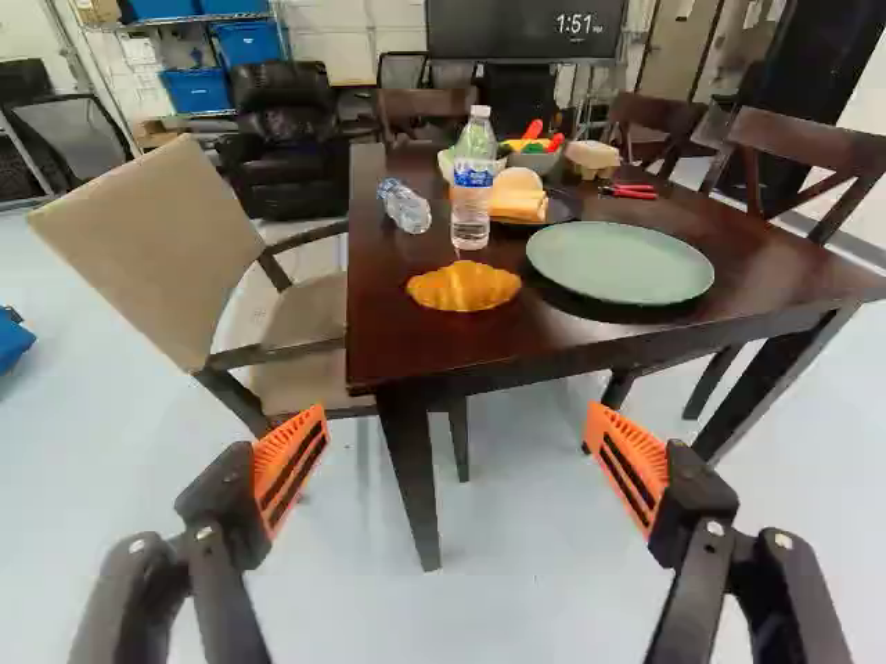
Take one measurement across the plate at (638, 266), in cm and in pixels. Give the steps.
Physical size ≈ 25.2 cm
Endpoints: (527, 252), (713, 276)
Apparent size = sqrt((713 - 527)^2 + (276 - 252)^2) = 188 px
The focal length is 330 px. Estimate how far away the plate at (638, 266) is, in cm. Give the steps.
Depth = focal length * physical size / apparent size = 330 * 25.2 / 188 = 44.2 cm
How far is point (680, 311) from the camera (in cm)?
40.6
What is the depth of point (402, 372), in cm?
33.3
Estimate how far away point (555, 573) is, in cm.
80.0
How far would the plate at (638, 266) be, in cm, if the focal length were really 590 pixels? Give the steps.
Depth = focal length * physical size / apparent size = 590 * 25.2 / 188 = 79.1 cm
